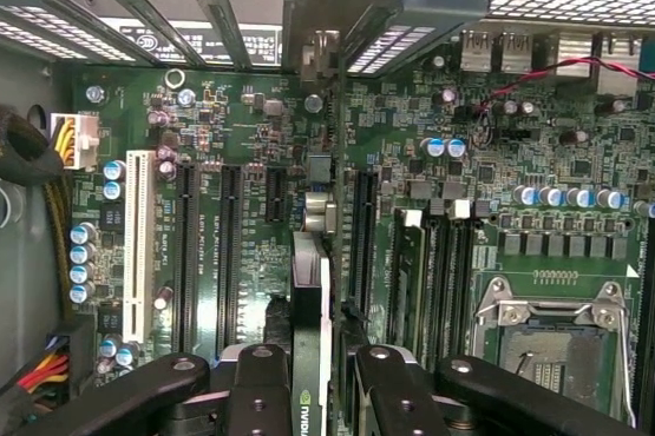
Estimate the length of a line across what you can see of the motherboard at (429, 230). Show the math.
Actual span ≈ 27.3 cm
Endpoints: (73, 206), (646, 246)
Span in the image = √((646 − 73)² + (246 − 206)²) = 574 px
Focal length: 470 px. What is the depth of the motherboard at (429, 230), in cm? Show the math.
Distance = focal length × actual span ÷ span in the image = 470 × 27.3 ÷ 574 = 22.4 cm
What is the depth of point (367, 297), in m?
0.22
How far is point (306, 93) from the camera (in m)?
0.21
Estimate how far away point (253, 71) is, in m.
0.21
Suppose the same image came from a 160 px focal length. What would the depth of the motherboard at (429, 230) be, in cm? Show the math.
Distance = focal length × actual span ÷ span in the image = 160 × 27.3 ÷ 574 = 7.6 cm
